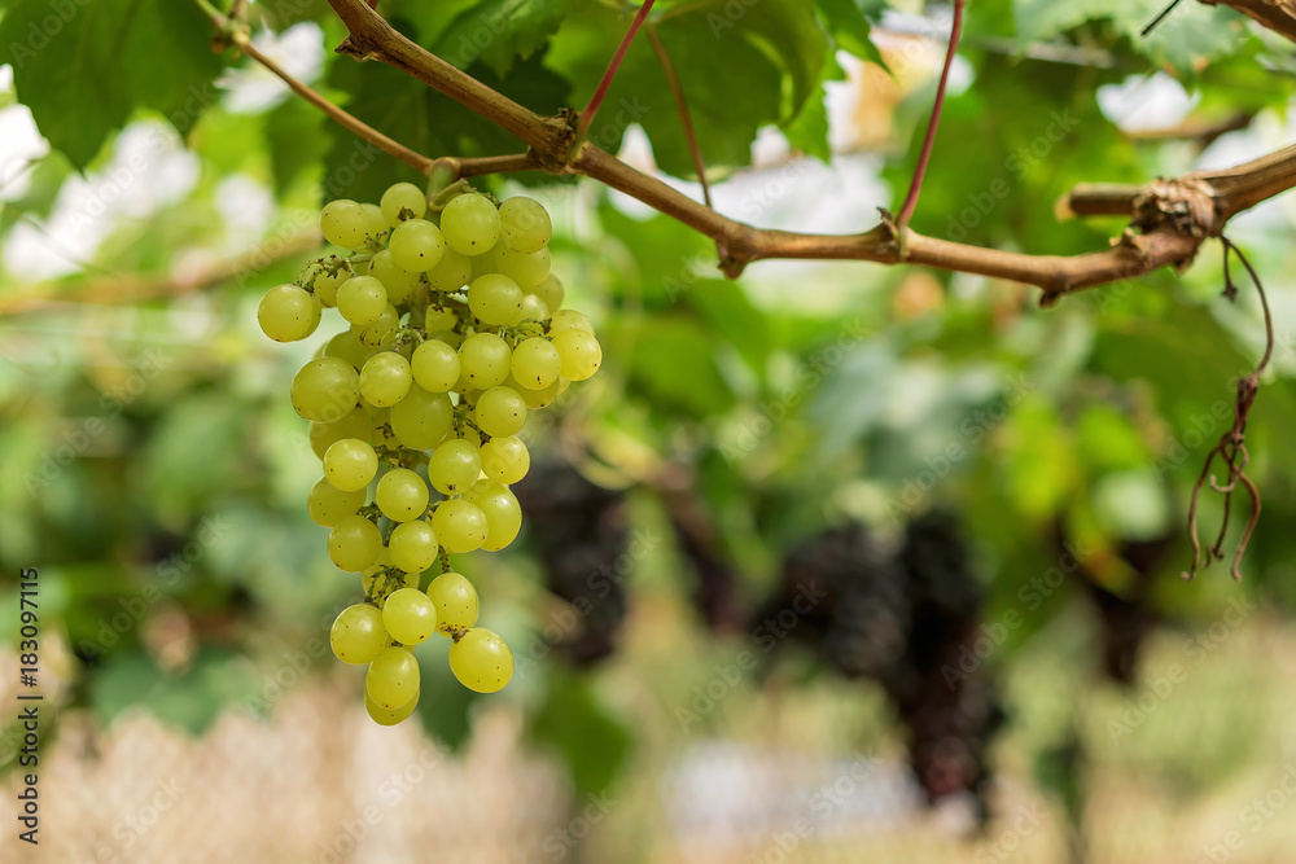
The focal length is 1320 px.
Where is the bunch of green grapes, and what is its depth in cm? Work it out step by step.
Location: (425, 412)
Opposite edges: (402, 719), (452, 187)
Apparent size = sqrt((452 - 402)^2 + (719 - 187)^2) = 534 px
Physical size ≈ 16.5 cm
Depth = focal length * physical size / apparent size = 1320 * 16.5 / 534 = 40.8 cm
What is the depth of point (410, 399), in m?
0.404
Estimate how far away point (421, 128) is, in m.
0.518
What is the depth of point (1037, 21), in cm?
60.4
